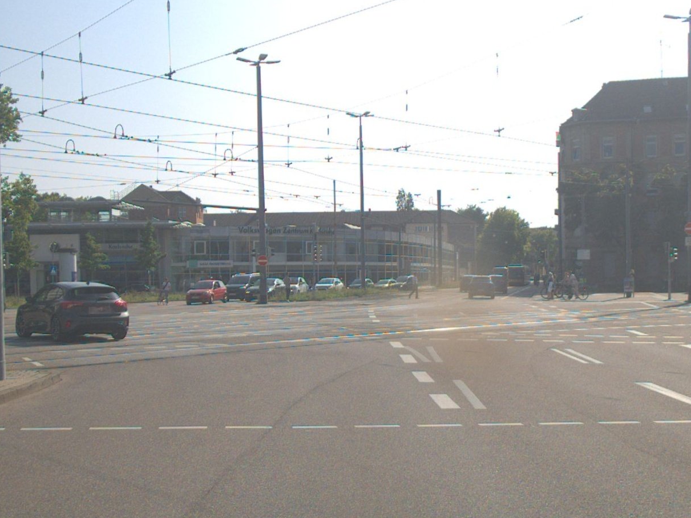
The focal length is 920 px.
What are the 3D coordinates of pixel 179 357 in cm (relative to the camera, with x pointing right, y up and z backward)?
(-315, -179, -1748)

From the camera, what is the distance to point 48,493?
6.67m

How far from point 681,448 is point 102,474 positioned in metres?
5.30

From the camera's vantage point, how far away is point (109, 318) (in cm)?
2262

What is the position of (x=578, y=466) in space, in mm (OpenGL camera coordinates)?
(1982, -1680, -7775)

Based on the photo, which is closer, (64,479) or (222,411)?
(64,479)

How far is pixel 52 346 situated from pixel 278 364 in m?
6.98

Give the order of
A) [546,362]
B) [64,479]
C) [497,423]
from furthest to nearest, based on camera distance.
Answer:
[546,362] → [497,423] → [64,479]

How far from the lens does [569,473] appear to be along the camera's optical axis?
7459 mm

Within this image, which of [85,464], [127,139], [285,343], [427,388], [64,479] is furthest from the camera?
[127,139]

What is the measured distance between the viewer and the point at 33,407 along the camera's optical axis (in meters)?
11.0

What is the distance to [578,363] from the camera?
16.9 metres

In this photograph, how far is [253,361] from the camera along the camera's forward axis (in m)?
17.0

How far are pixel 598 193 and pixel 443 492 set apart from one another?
75.2m

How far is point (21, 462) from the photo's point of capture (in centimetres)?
768

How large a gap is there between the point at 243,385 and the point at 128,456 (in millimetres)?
5594

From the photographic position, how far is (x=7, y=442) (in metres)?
8.74

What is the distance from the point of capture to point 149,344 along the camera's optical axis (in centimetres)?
2110

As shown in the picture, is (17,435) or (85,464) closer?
(85,464)

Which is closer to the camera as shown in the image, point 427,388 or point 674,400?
point 674,400

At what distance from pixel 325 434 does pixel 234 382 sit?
4.81 meters

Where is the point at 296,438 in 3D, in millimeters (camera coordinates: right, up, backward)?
(-490, -1715, -9190)

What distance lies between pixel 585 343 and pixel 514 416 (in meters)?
11.5
